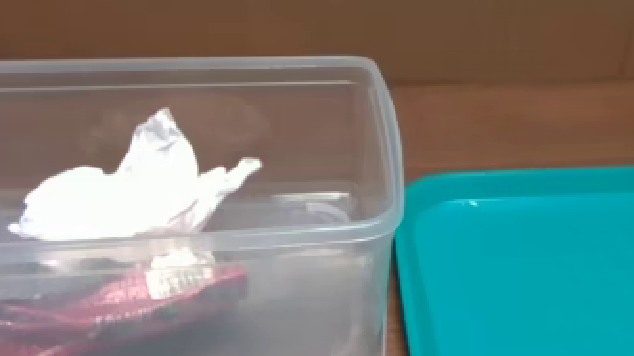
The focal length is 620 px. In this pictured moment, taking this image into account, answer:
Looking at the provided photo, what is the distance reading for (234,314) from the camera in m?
0.259

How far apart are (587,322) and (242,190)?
0.238 metres

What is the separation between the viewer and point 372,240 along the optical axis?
242 millimetres

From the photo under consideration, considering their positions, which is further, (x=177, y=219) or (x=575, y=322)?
(x=177, y=219)

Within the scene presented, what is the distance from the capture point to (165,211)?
362mm

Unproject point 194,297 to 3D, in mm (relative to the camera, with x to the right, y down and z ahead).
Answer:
(-47, 47, 258)

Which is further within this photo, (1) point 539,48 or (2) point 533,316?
(1) point 539,48

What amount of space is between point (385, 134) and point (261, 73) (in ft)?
0.384

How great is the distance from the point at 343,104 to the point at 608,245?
0.194 m

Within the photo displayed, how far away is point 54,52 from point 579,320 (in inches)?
20.76

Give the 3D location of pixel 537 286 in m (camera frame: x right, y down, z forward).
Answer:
(0.130, 0.064, 0.354)

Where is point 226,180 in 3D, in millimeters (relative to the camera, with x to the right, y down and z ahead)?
(-50, 2, 373)

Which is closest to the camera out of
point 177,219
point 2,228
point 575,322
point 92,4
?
point 575,322

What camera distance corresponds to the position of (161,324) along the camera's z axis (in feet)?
0.860

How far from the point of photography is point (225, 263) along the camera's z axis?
0.811ft

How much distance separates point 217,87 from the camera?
1.301 feet

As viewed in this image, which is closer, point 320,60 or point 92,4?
point 320,60

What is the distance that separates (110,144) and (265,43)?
0.754 feet

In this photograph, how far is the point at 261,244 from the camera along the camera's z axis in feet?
0.792

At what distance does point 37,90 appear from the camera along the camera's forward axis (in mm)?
404

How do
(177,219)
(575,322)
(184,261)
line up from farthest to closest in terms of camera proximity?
1. (177,219)
2. (575,322)
3. (184,261)

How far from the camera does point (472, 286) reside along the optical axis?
0.358 m

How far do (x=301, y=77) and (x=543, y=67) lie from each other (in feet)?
1.061
